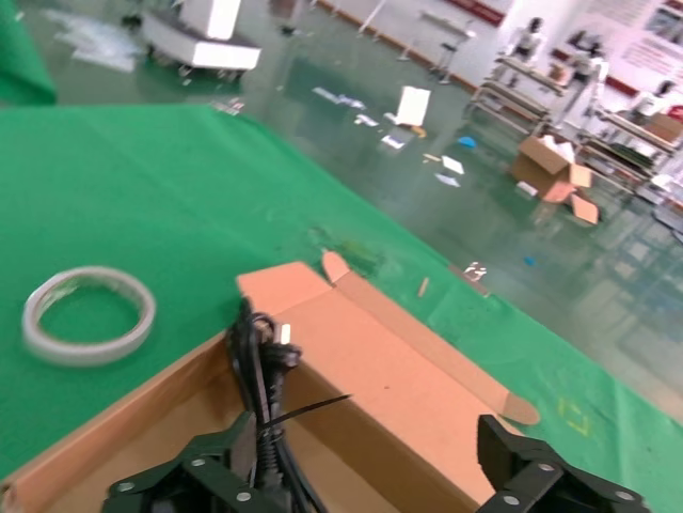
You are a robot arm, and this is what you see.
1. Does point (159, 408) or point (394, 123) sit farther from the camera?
Point (394, 123)
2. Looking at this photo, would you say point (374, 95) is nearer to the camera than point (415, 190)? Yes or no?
No
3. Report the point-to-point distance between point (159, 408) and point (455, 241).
Around 254 cm
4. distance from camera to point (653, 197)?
Around 574 cm
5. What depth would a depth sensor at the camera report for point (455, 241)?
Around 268 cm
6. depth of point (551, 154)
Around 363 cm
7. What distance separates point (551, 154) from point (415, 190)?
Around 149 cm
